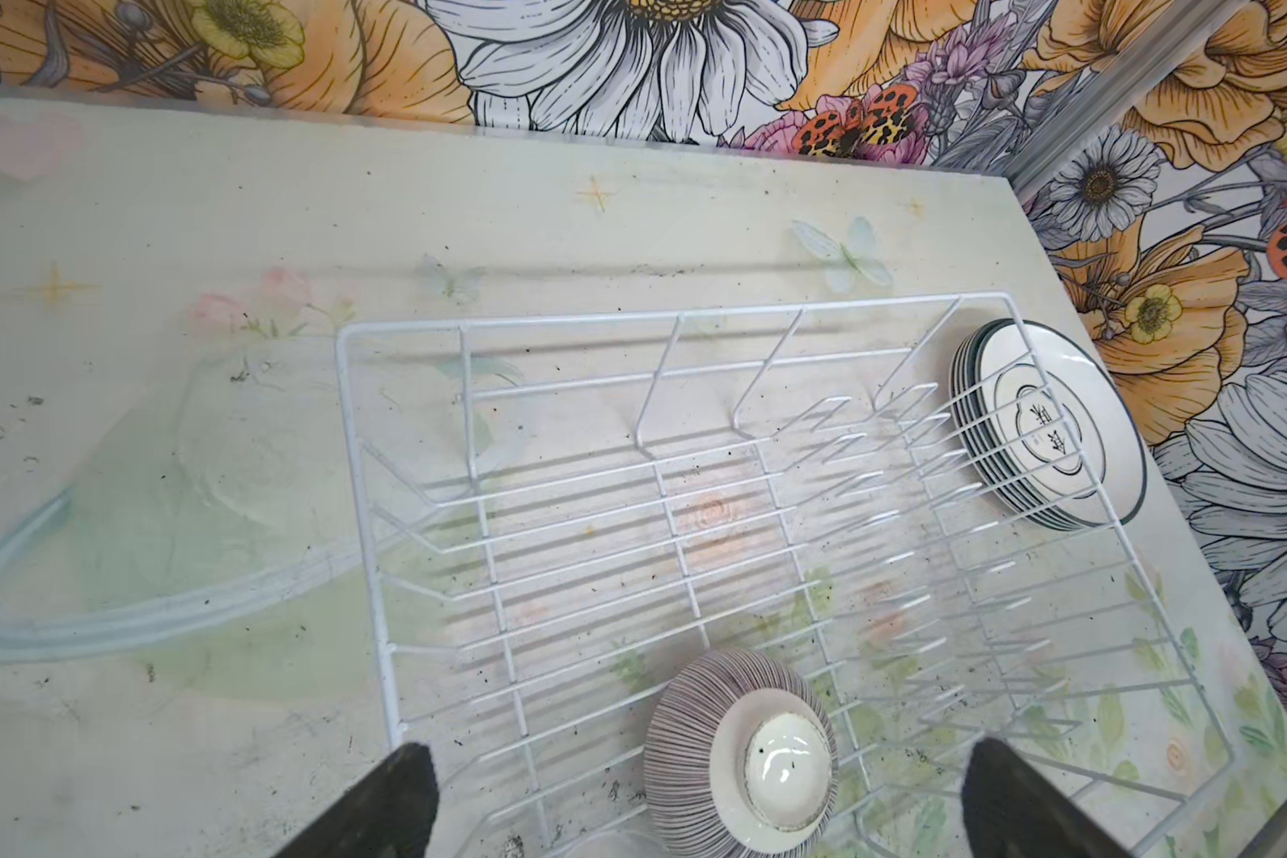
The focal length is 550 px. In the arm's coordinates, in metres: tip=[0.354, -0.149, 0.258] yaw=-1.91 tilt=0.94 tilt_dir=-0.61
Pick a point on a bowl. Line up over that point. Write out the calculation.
Bowl: pixel (742, 744)
Spot straight below the gripper: (543, 747)
Offset right in the image ≈ 0.085 m
Offset up in the image ≈ 0.002 m
Image right, in the arm's axes = (cos(yaw), sin(yaw)) = (cos(-1.91), sin(-1.91)) = (-0.333, -0.943)
Image up, in the arm's axes = (-sin(yaw), cos(yaw)) = (0.943, -0.333)
Move = offset right × image right + offset up × image up = 0.085 × (-0.333, -0.943) + 0.002 × (0.943, -0.333) = (-0.026, -0.081) m
Target = tip + move = (0.354, -0.149) + (-0.026, -0.081) = (0.328, -0.230) m
Distance to move = √((-0.026)² + (-0.081)²) = 0.085 m
Already lined up (within 0.02 m)? 0.085 ≥ 0.02, so no
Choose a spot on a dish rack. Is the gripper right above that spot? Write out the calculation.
Dish rack: pixel (742, 492)
Spot straight below the gripper: (543, 747)
Offset right in the image ≈ 0.124 m
Offset up in the image ≈ 0.159 m
Image right, in the arm's axes = (cos(yaw), sin(yaw)) = (cos(-1.91), sin(-1.91)) = (-0.333, -0.943)
Image up, in the arm's axes = (-sin(yaw), cos(yaw)) = (0.943, -0.333)
Move = offset right × image right + offset up × image up = 0.124 × (-0.333, -0.943) + 0.159 × (0.943, -0.333) = (0.109, -0.170) m
Target = tip + move = (0.354, -0.149) + (0.109, -0.170) = (0.463, -0.319) m
Distance to move = √(0.109² + (-0.170)²) = 0.202 m
Lined up (within 0.02 m)? 0.202 ≥ 0.02, so no
